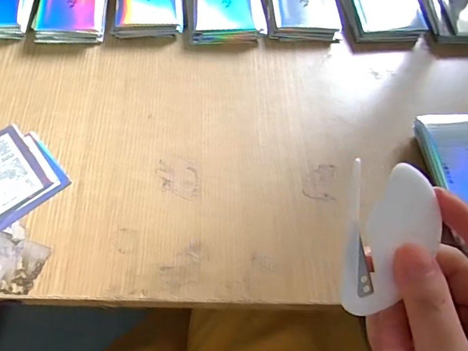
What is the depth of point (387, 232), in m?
0.18
